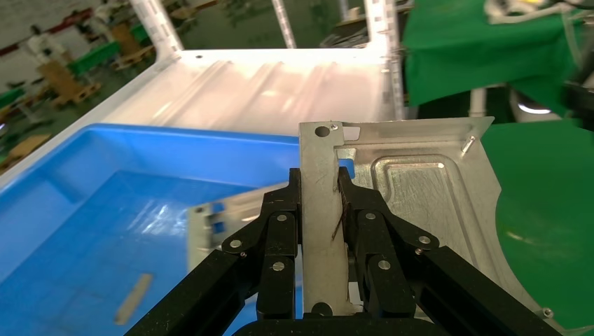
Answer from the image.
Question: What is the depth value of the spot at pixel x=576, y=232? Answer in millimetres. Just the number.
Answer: 489

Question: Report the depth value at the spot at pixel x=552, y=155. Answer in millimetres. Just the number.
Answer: 615

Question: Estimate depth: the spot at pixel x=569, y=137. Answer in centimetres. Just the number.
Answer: 63

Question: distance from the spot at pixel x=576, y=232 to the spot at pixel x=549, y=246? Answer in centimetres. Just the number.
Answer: 5

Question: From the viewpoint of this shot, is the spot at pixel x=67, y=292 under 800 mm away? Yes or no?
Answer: yes

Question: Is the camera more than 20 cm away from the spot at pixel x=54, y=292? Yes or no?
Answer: yes

